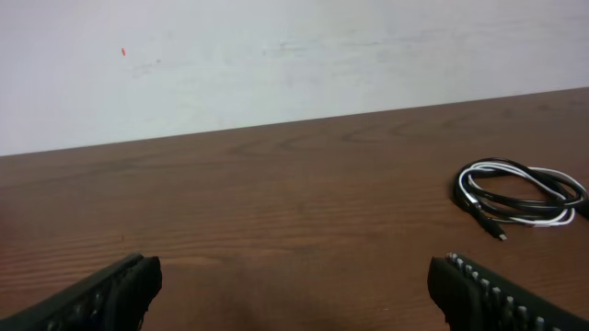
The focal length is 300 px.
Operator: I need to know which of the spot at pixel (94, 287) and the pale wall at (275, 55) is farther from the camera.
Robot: My answer is the pale wall at (275, 55).
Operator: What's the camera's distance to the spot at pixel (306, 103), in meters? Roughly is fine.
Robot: Maybe 0.61 m.
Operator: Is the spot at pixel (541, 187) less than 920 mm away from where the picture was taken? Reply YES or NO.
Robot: YES.
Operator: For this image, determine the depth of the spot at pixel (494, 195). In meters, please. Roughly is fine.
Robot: 0.35 m.
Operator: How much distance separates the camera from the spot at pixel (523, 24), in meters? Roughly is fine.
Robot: Looks like 0.59 m.
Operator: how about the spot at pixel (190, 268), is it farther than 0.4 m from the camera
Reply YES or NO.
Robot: NO.
